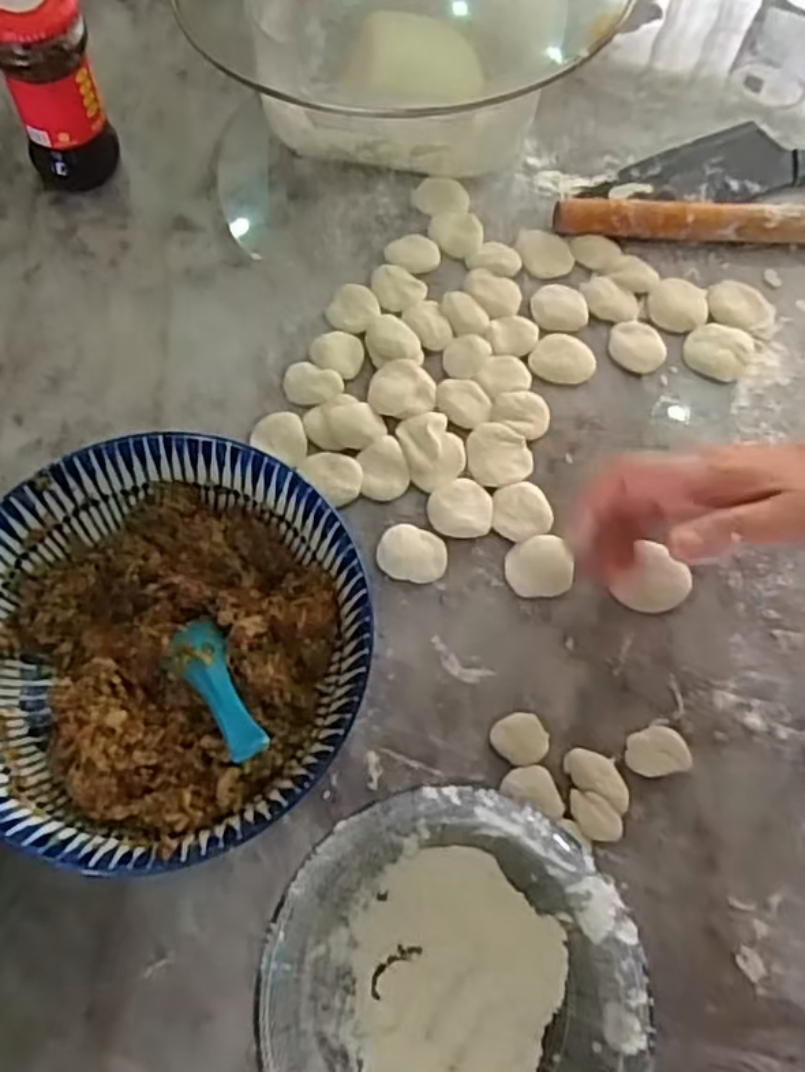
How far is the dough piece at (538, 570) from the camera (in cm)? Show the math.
Endpoints: (503, 567), (574, 567)
Actual size ≈ 4.2 cm
Apparent size = 574 − 503 = 71 px
Focal length ≈ 810 px
Depth = focal length × actual size ÷ apparent size = 810 × 4.2 ÷ 71 = 47.9 cm
